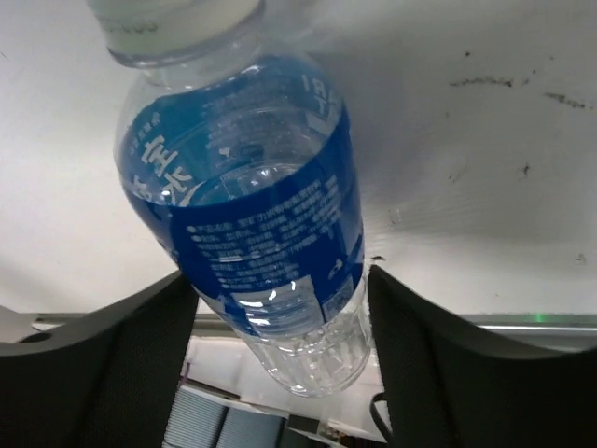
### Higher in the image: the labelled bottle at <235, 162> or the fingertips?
The labelled bottle at <235, 162>.

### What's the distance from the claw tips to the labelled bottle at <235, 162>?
Roughly 3.0 inches.

